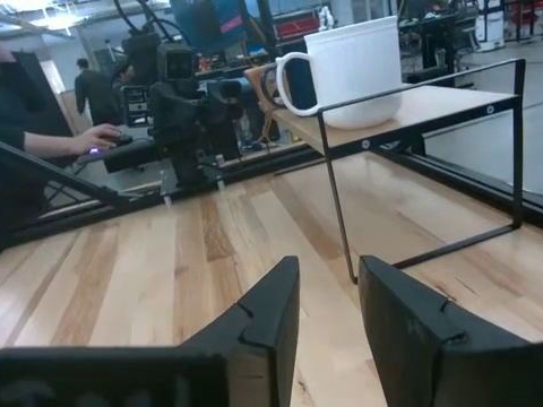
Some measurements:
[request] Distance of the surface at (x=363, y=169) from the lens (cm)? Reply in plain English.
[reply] Measured from the camera, the surface at (x=363, y=169) is 65.5 cm away.
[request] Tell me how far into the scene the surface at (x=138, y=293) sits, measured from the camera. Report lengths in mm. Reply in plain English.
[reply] Looking through the camera, the surface at (x=138, y=293) is about 451 mm away.
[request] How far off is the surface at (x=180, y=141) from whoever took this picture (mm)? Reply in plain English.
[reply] The surface at (x=180, y=141) lies at roughly 712 mm from the camera.
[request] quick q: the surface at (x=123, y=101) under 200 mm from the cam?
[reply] Nope
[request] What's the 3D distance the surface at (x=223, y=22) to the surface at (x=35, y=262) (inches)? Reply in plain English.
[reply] Going straight from the surface at (x=223, y=22) to the surface at (x=35, y=262) covers 29.0 in.
